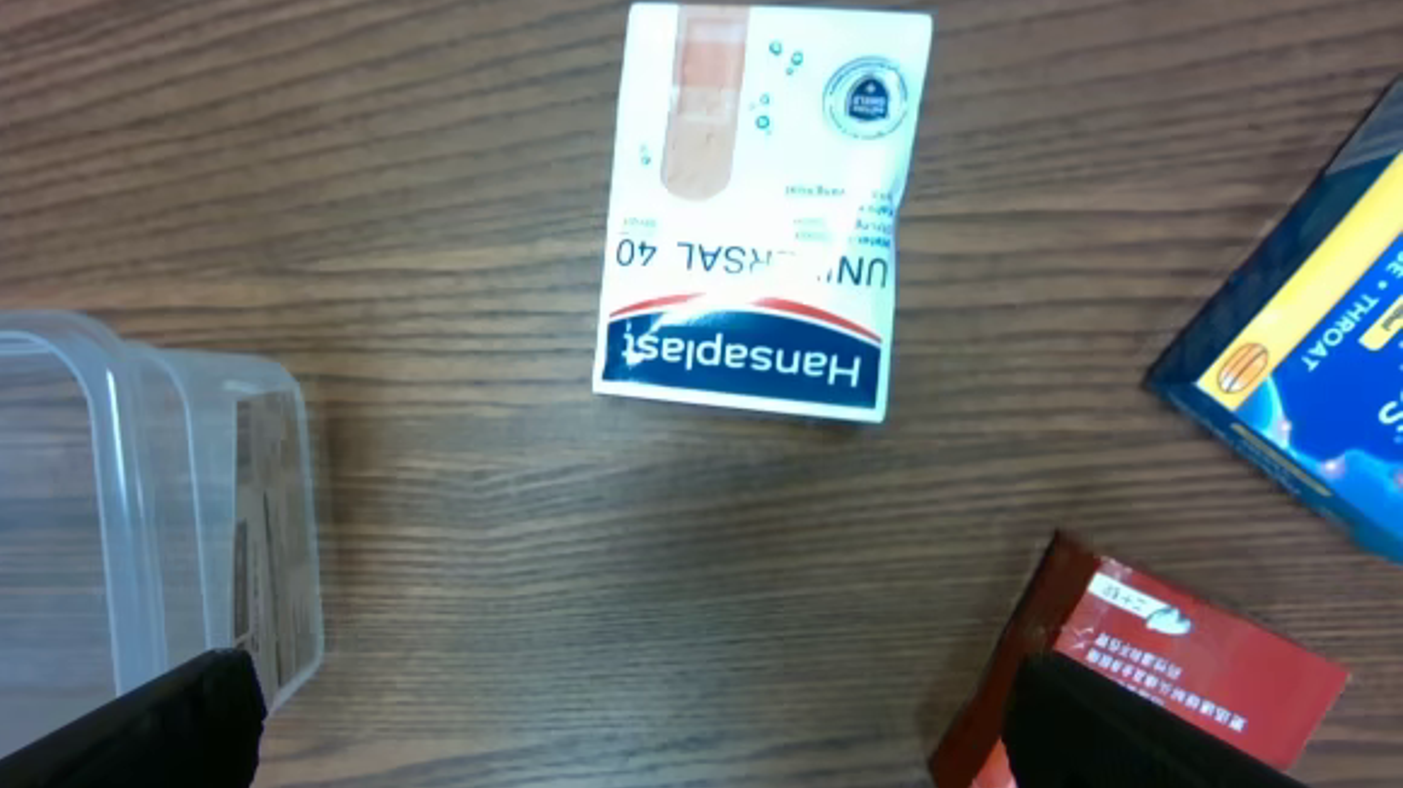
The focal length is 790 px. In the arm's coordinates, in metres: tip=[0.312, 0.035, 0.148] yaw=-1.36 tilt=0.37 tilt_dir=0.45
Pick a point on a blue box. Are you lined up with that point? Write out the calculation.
Blue box: at (1283, 366)
Going straight down, the gripper lands at: (668, 482)
Offset right in the image ≈ 0.161 m
Offset up in the image ≈ 0.039 m
Image right, in the arm's axes = (cos(yaw), sin(yaw)) = (cos(-1.36), sin(-1.36)) = (0.209, -0.978)
Image up, in the arm's axes = (-sin(yaw), cos(yaw)) = (0.978, 0.209)
Move = offset right × image right + offset up × image up = 0.161 × (0.209, -0.978) + 0.039 × (0.978, 0.209) = (0.072, -0.149) m
Target = tip + move = (0.312, 0.035) + (0.072, -0.149) = (0.384, -0.114) m
Distance to move = √(0.072² + (-0.149)²) = 0.165 m
Lined up (within 0.02 m)? 0.165 ≥ 0.02, so no
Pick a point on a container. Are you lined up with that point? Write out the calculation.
Container: at (8, 421)
Going straight down, the gripper lands at: (668, 482)
Offset right in the image ≈ -0.237 m
Offset up in the image ≈ 0.016 m
Image right, in the arm's axes = (cos(yaw), sin(yaw)) = (cos(-1.36), sin(-1.36)) = (0.209, -0.978)
Image up, in the arm's axes = (-sin(yaw), cos(yaw)) = (0.978, 0.209)
Move = offset right × image right + offset up × image up = -0.237 × (0.209, -0.978) + 0.016 × (0.978, 0.209) = (-0.034, 0.235) m
Target = tip + move = (0.312, 0.035) + (-0.034, 0.235) = (0.278, 0.270) m
Distance to move = √((-0.034)² + 0.235²) = 0.237 m
Lined up (within 0.02 m)? 0.237 ≥ 0.02, so no
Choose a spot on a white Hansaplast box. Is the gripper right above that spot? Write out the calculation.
White Hansaplast box: at (770, 93)
Going straight down, the gripper lands at: (668, 482)
Offset right in the image ≈ 0.027 m
Offset up in the image ≈ 0.110 m
Image right, in the arm's axes = (cos(yaw), sin(yaw)) = (cos(-1.36), sin(-1.36)) = (0.209, -0.978)
Image up, in the arm's axes = (-sin(yaw), cos(yaw)) = (0.978, 0.209)
Move = offset right × image right + offset up × image up = 0.027 × (0.209, -0.978) + 0.110 × (0.978, 0.209) = (0.113, -0.003) m
Target = tip + move = (0.312, 0.035) + (0.113, -0.003) = (0.425, 0.032) m
Distance to move = √(0.113² + (-0.003)²) = 0.113 m
Lined up (within 0.02 m)? 0.113 ≥ 0.02, so no
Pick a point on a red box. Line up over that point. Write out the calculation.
Red box: at (1186, 653)
Going straight down, the gripper lands at: (668, 482)
Offset right in the image ≈ 0.141 m
Offset up in the image ≈ -0.038 m
Image right, in the arm's axes = (cos(yaw), sin(yaw)) = (cos(-1.36), sin(-1.36)) = (0.209, -0.978)
Image up, in the arm's axes = (-sin(yaw), cos(yaw)) = (0.978, 0.209)
Move = offset right × image right + offset up × image up = 0.141 × (0.209, -0.978) + (-0.038) × (0.978, 0.209) = (-0.008, -0.146) m
Target = tip + move = (0.312, 0.035) + (-0.008, -0.146) = (0.304, -0.111) m
Distance to move = √((-0.008)² + (-0.146)²) = 0.146 m
Lined up before moving (within 0.02 m)? 0.146 ≥ 0.02, so no
